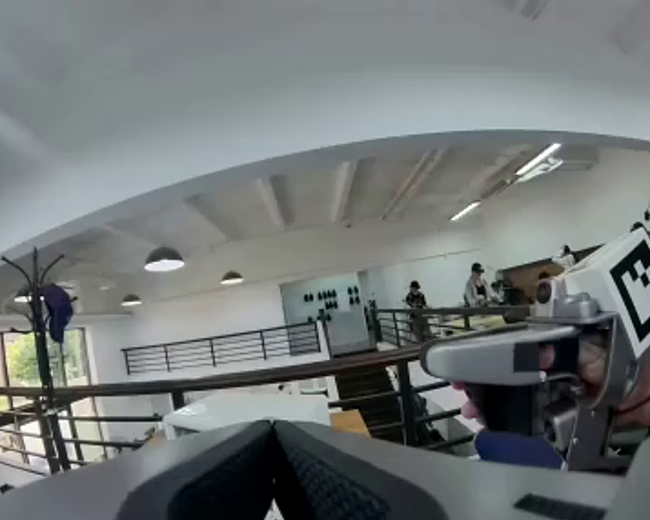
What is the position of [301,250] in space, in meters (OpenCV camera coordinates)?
(-0.552, -0.243, 6.501)

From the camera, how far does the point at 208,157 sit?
1449 millimetres

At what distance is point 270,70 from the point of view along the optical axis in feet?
5.08

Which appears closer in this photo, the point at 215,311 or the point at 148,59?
the point at 148,59

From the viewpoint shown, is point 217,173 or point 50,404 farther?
point 217,173

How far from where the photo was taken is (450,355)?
16.7cm

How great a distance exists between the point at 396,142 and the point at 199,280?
580.4cm

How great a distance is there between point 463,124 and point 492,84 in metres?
0.48

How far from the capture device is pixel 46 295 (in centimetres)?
79.4

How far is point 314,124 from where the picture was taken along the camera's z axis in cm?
150.1

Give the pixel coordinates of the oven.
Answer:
(241, 406)

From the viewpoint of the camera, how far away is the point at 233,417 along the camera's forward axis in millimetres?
606

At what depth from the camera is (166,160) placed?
4.733 ft

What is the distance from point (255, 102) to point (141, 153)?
0.79 metres

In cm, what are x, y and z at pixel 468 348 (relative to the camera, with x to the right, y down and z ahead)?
(9.2, 5.3, 16.3)

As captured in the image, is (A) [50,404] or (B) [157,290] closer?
(A) [50,404]

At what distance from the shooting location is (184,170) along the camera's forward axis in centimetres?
143.3

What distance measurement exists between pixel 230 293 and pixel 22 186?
17.164 feet
